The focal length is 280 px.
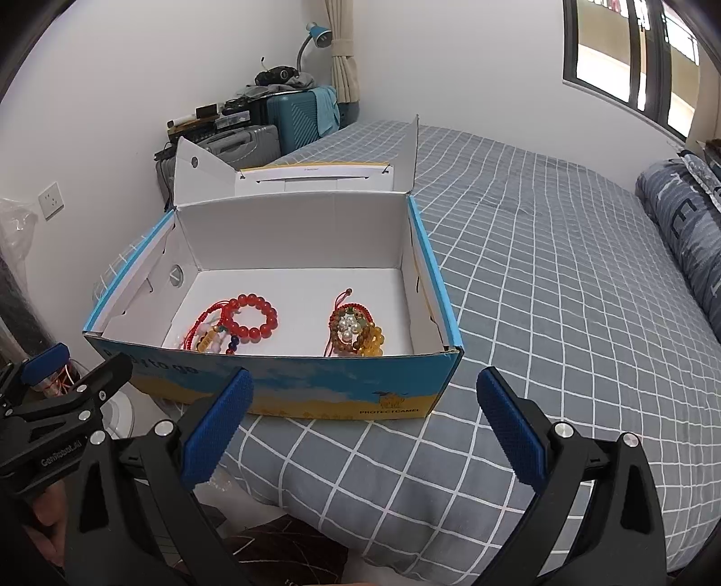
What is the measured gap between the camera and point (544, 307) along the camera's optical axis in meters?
0.354

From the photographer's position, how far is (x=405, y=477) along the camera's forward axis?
7.90 inches

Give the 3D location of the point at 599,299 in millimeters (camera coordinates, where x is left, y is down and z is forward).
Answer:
(-414, 11, 370)

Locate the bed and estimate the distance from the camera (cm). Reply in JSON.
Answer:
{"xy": [540, 315], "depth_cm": 34.1}

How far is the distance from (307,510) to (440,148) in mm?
1116

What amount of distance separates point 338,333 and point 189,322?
0.701 feet

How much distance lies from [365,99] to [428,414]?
144.7 cm

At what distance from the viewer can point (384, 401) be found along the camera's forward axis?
215 millimetres

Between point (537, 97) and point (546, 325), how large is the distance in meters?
1.101

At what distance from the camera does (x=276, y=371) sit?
0.177 meters

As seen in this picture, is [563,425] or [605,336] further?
[605,336]

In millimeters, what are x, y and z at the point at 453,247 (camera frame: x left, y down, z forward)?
(-149, -81, 468)

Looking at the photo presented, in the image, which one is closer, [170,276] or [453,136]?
[170,276]

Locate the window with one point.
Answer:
[631,49]

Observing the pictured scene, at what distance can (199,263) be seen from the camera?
1.283 ft

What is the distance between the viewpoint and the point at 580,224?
2.008 feet

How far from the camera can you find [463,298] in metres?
0.366

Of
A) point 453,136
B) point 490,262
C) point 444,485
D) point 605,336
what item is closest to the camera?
point 444,485

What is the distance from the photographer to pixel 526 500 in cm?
16.6
